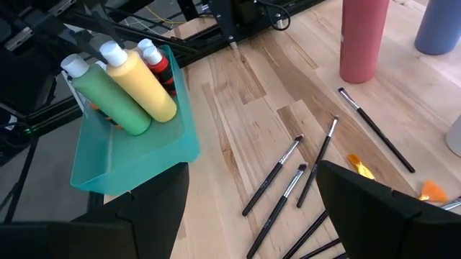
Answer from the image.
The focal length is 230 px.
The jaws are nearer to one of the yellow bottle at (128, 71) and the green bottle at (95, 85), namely the yellow bottle.
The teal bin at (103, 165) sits 38.9 centimetres from the gripper's fingertips.
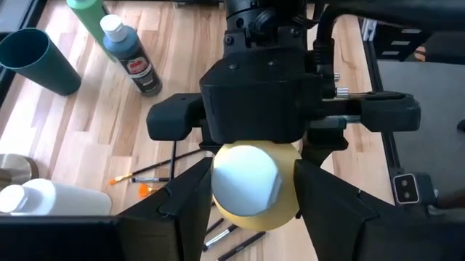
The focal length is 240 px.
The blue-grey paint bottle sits 31.7 centimetres from the gripper's fingertips.
